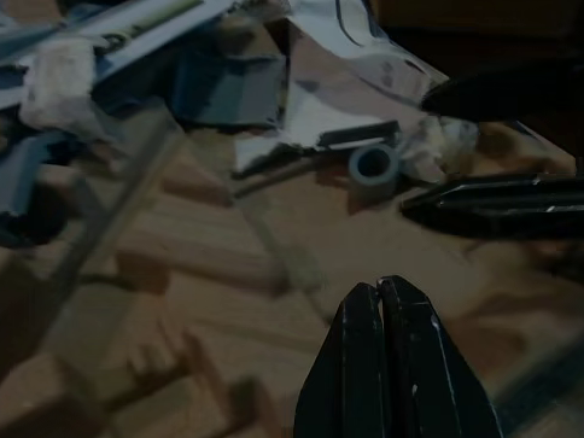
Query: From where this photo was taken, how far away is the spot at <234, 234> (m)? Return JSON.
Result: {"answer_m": 0.232}
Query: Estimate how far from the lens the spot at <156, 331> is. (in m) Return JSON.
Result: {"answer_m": 0.220}
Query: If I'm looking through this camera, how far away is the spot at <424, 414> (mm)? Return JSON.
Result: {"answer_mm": 64}
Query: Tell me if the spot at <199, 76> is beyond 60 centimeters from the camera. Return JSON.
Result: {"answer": false}
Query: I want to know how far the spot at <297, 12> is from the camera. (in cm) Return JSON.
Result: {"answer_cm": 32.0}
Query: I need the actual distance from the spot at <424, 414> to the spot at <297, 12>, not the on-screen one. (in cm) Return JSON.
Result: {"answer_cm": 30.3}
